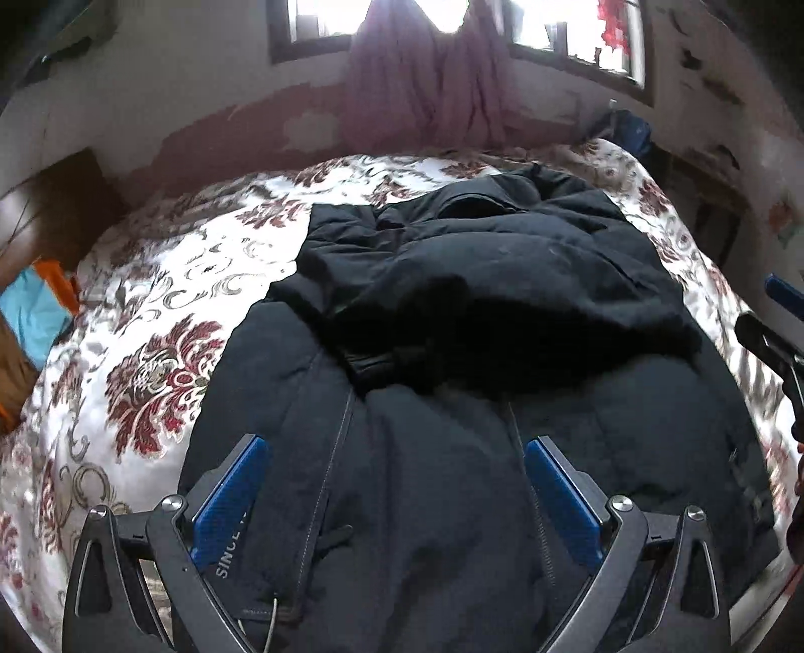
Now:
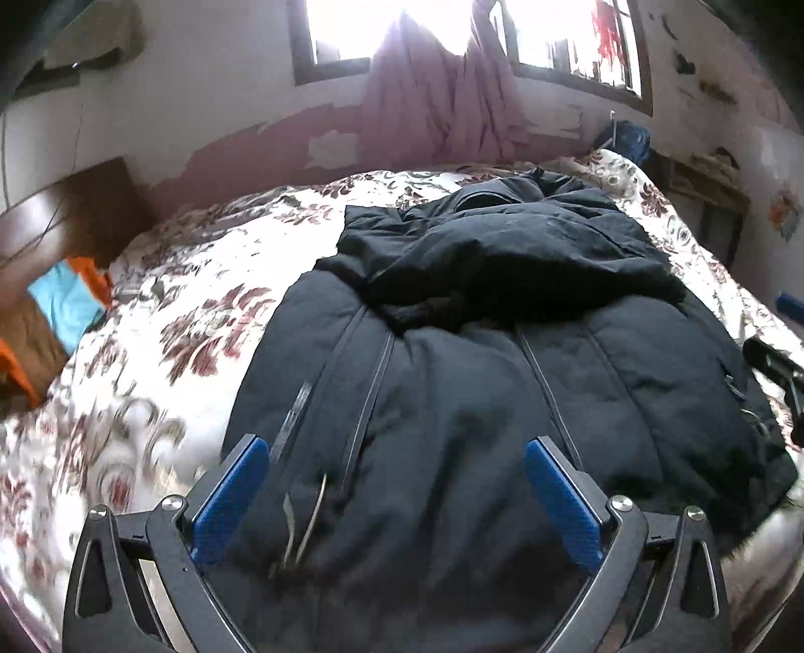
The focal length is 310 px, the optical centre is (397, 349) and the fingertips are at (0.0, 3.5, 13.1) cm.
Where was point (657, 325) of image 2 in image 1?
[666, 396]
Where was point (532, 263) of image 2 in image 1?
[528, 312]
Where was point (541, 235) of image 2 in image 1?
[541, 270]
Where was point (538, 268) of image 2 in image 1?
[535, 319]
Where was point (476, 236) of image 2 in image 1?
[460, 270]
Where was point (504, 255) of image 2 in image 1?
[494, 301]
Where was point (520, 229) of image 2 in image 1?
[516, 260]
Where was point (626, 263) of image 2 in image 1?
[641, 313]
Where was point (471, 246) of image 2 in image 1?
[452, 285]
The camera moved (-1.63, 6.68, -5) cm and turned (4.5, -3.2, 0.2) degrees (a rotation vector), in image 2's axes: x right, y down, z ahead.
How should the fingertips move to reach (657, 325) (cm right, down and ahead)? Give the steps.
In image 1: (666, 396)
Lens distortion: too large to triangulate
Depth by eye ≈ 18.2 cm
Right of the camera ≈ 20.7 cm
Down from the camera ≈ -1.9 cm
Offset = (right, down, depth) − fingertips = (20.7, -1.9, 18.2) − (0.0, 3.5, 13.1) = (20.7, -5.4, 5.1) cm
Between the fingers? no
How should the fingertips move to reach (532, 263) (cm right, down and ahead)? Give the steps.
In image 1: (528, 312)
Lens distortion: too large to triangulate
Depth by eye ≈ 25.5 cm
Right of the camera ≈ 12.2 cm
Down from the camera ≈ -7.7 cm
Offset = (right, down, depth) − fingertips = (12.2, -7.7, 25.5) − (0.0, 3.5, 13.1) = (12.2, -11.2, 12.4) cm
Between the fingers? no
